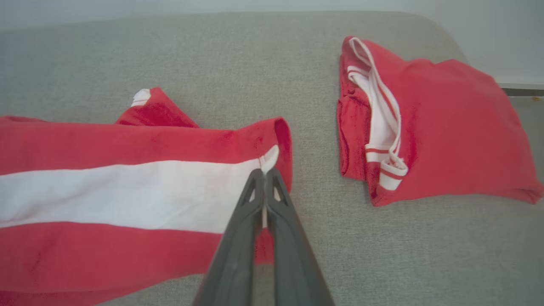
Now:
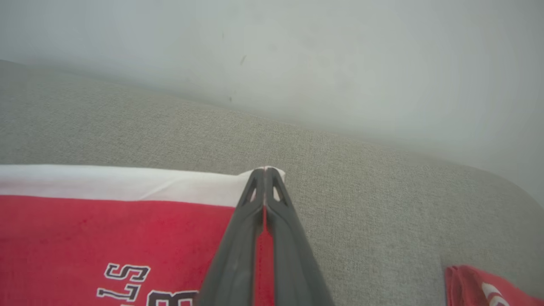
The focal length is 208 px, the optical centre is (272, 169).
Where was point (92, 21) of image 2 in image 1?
out of view
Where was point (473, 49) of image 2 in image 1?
out of view
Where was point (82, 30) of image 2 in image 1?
out of view
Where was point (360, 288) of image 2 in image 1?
[275, 76]
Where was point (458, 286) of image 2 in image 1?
[343, 59]
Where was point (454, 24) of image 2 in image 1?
out of view
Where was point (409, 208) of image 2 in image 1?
[314, 33]
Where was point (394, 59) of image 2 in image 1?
out of view
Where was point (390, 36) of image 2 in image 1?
out of view
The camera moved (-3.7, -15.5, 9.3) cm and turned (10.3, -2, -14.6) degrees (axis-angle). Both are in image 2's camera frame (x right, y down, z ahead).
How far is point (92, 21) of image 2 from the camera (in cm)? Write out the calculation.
Same point in image 1: out of view, so can't triangulate
Depth ≈ 36.1 cm
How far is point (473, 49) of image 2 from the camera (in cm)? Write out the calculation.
Same point in image 1: out of view, so can't triangulate
Depth ≈ 27.0 cm
